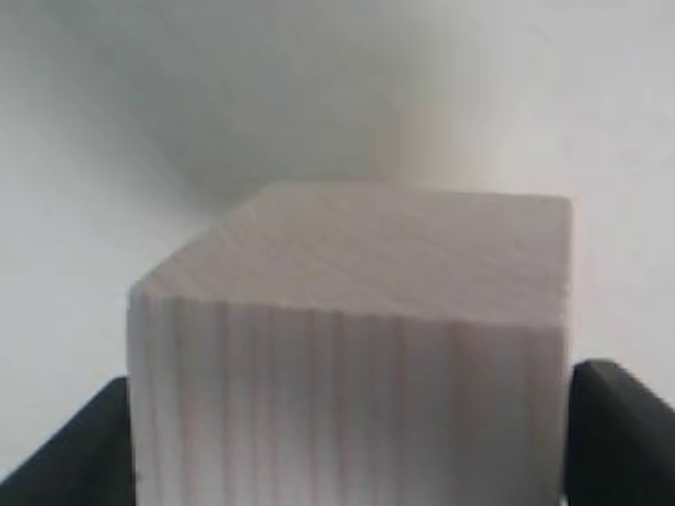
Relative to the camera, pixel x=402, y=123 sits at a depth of 16.6cm.
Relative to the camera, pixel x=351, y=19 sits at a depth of 16.0cm.
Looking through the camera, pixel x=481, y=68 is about 15.6cm away.
